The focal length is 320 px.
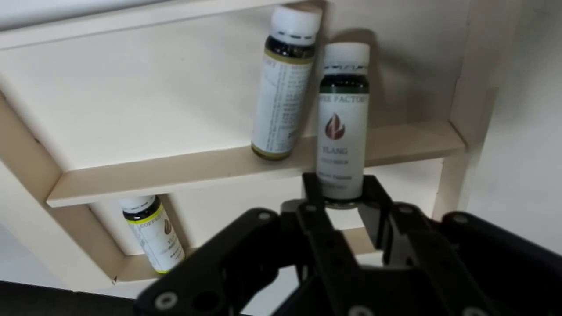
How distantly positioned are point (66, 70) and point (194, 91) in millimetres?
64

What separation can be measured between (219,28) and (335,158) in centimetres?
8.3

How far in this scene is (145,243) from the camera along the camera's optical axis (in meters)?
0.21

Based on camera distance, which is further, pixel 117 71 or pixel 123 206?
pixel 123 206

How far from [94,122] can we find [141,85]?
0.129 ft

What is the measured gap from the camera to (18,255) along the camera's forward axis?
26.0 centimetres

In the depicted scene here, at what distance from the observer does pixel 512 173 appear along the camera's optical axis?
0.718 ft

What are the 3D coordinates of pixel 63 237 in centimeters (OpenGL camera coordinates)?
(-14.2, -5.0, -20.8)

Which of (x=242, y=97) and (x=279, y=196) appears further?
(x=279, y=196)

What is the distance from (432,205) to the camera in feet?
0.76

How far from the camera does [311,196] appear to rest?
0.14 m

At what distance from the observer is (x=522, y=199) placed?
0.772 ft

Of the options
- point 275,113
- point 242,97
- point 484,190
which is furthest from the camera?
point 484,190

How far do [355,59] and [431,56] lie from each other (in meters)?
0.05

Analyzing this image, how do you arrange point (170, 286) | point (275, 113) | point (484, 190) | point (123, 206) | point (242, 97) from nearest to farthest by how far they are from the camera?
point (170, 286)
point (275, 113)
point (242, 97)
point (123, 206)
point (484, 190)

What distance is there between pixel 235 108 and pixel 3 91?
0.12 metres

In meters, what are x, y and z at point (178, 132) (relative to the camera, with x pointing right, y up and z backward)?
(-0.061, 0.016, -0.190)

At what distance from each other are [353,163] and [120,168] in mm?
142

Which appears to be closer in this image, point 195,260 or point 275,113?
point 195,260

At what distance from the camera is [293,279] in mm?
298

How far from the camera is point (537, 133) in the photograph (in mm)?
199

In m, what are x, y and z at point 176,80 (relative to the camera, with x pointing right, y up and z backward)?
(-0.056, 0.042, -0.170)

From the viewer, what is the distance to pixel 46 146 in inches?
7.61
